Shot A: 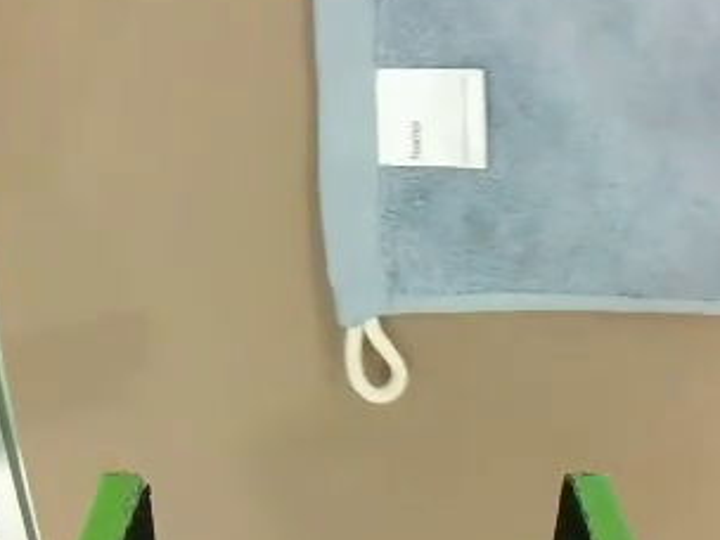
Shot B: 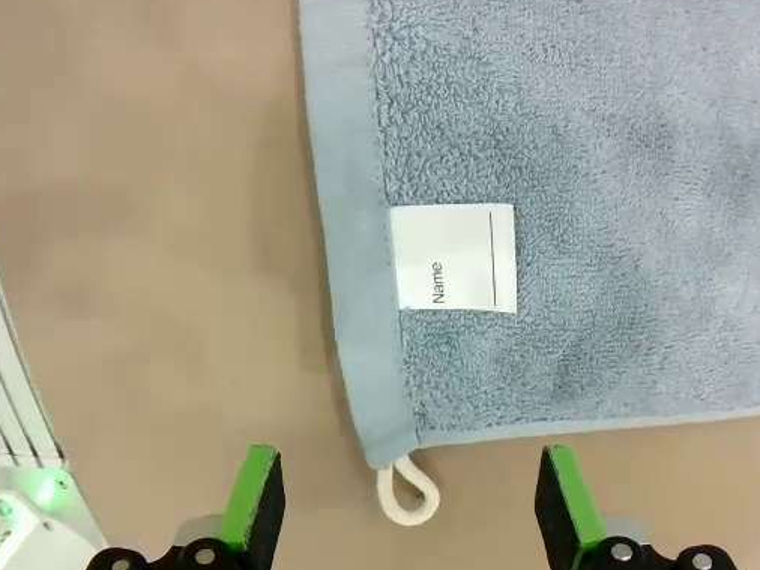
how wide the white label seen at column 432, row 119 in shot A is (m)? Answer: Best guess: 0.034 metres.
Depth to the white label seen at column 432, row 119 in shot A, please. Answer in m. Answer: Approximately 0.264 metres.
